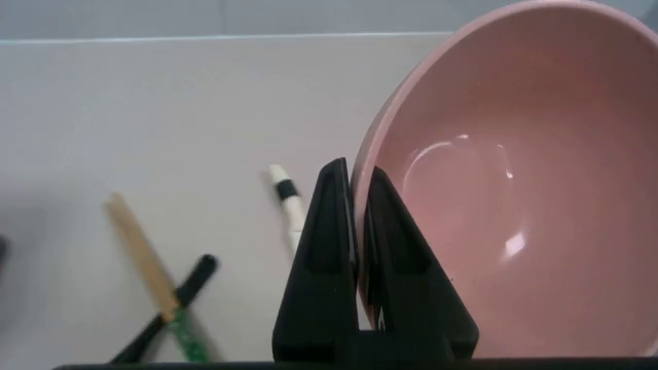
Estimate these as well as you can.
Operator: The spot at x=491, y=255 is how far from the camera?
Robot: In camera coordinates, the spot at x=491, y=255 has a depth of 165mm.
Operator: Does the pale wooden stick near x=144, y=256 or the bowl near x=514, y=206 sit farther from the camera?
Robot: Of the pale wooden stick near x=144, y=256 and the bowl near x=514, y=206, the one farther from the camera is the pale wooden stick.
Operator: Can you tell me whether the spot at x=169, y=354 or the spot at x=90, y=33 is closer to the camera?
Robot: In this photo, of the spot at x=169, y=354 and the spot at x=90, y=33, the one closer to the camera is the spot at x=169, y=354.
